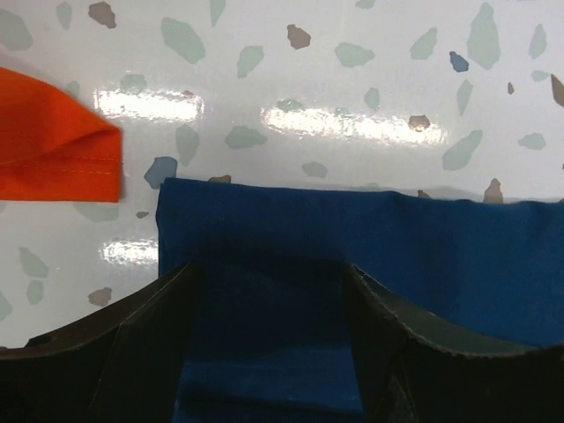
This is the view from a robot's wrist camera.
To center on the orange cloth at (59, 150), the arm must translate left.
In the left-right direction, the navy cloth at (480, 264) is displaced from the claw by ten centimetres right.
For the fingertips to be even with the navy cloth at (480, 264), the arm must advance one centimetre.
The gripper's remaining advance to be level with the orange cloth at (59, 150) is three centimetres.
